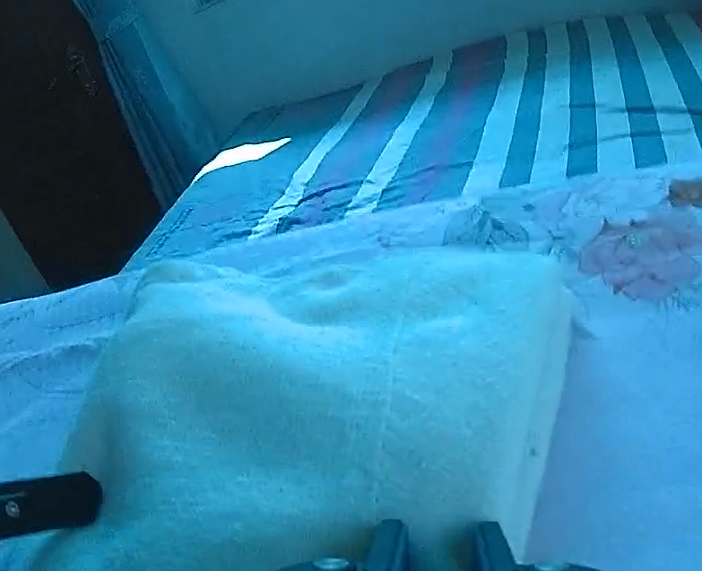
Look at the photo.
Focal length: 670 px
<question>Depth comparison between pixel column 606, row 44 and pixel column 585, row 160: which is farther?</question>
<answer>pixel column 606, row 44</answer>
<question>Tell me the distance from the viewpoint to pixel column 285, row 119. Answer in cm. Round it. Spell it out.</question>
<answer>one hundred seventy-eight centimetres</answer>
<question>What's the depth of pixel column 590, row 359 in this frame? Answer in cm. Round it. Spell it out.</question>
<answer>twenty-two centimetres</answer>
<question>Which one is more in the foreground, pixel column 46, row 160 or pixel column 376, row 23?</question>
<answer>pixel column 376, row 23</answer>
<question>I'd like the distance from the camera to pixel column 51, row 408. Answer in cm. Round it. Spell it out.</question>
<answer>thirty-four centimetres</answer>
